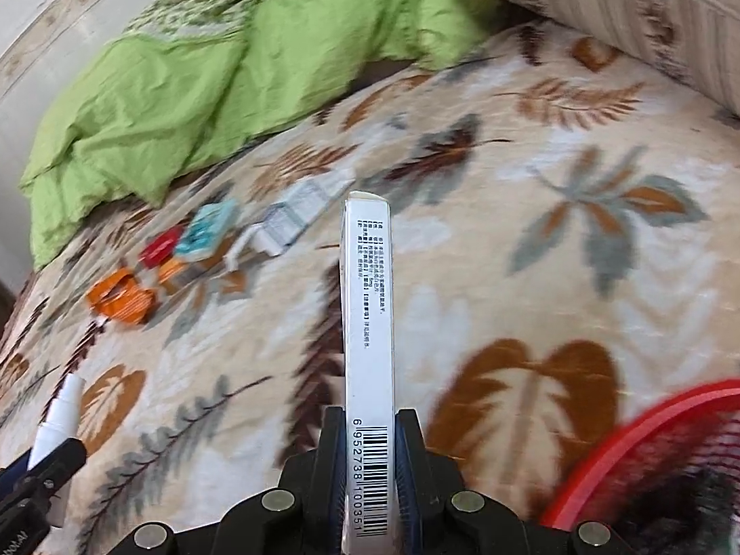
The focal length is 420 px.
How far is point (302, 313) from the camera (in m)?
0.314
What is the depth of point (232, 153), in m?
0.666
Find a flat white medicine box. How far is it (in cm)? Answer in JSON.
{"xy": [369, 317], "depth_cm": 11.1}
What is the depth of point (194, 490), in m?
0.245
